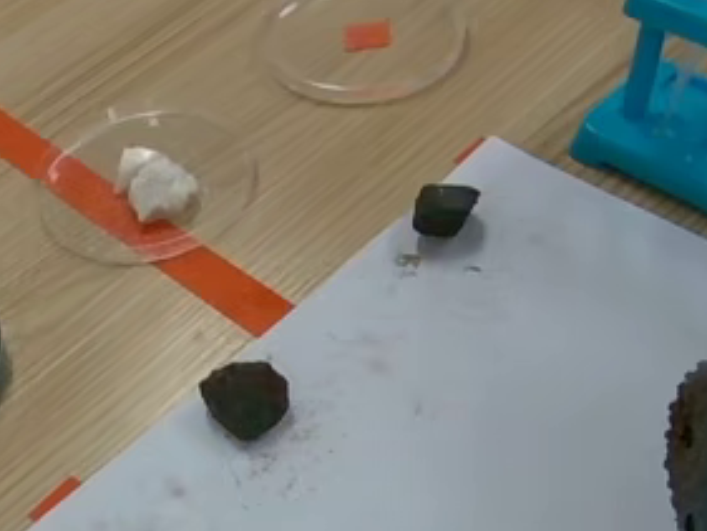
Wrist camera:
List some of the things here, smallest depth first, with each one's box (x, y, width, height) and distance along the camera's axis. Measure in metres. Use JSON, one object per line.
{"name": "dark brown rock", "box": [199, 362, 90, 81], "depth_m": 0.321}
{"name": "dark brown rock", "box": [413, 184, 68, 55], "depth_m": 0.356}
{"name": "white rock", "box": [118, 148, 81, 76], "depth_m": 0.390}
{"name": "clear petri dish", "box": [40, 108, 217, 156], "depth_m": 0.406}
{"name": "orange tape strip", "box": [345, 20, 47, 33], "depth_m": 0.449}

